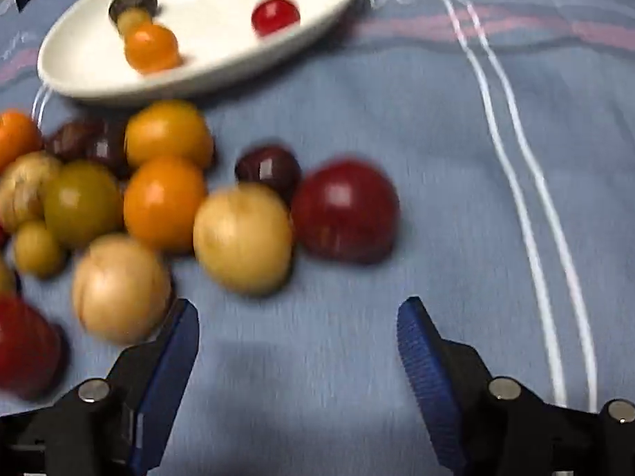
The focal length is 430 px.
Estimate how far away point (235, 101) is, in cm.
22.9
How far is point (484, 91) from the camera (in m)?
0.206
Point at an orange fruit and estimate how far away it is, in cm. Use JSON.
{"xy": [165, 193], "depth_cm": 15.7}
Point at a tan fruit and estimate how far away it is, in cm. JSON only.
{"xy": [123, 283], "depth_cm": 13.8}
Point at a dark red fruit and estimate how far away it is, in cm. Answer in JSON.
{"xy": [345, 208], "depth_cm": 14.1}
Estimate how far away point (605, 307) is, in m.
0.124
